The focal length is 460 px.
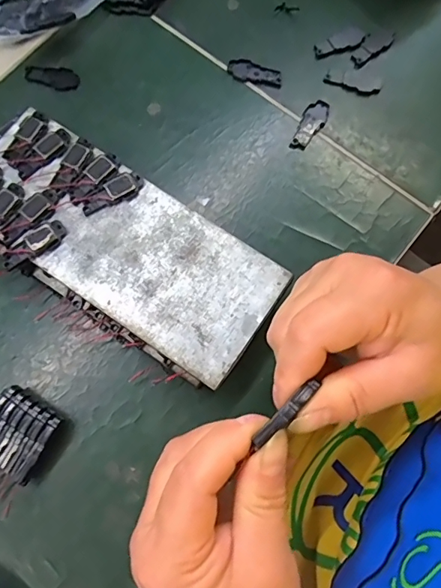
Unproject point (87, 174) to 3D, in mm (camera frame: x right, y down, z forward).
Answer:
(-79, -71, 273)

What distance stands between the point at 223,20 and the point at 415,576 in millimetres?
366

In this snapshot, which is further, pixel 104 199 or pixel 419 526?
pixel 104 199

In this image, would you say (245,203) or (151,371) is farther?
(245,203)

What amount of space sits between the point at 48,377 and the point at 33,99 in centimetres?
19.6

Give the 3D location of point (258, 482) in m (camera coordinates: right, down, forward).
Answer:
(0.015, 0.076, 0.185)

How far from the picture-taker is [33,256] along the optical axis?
0.263m

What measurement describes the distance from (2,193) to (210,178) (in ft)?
0.424

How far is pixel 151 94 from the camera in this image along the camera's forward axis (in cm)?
32.4

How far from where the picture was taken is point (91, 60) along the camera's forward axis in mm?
334

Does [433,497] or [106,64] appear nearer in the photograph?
[433,497]

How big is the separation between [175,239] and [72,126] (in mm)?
127

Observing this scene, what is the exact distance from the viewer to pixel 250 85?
0.327 metres

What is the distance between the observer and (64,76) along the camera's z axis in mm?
328

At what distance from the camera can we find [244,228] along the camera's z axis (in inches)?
11.79

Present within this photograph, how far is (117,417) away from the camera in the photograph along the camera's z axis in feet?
0.879

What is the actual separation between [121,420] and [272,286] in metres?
0.118

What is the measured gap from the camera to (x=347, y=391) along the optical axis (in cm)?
19.3

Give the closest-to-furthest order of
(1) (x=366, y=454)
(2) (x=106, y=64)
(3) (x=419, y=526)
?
(3) (x=419, y=526), (1) (x=366, y=454), (2) (x=106, y=64)

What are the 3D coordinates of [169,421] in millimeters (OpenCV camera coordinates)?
(-30, 74, 266)

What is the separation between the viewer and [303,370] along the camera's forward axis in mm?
189

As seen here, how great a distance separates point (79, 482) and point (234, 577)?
0.118m

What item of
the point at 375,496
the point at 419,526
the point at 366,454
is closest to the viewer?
the point at 419,526
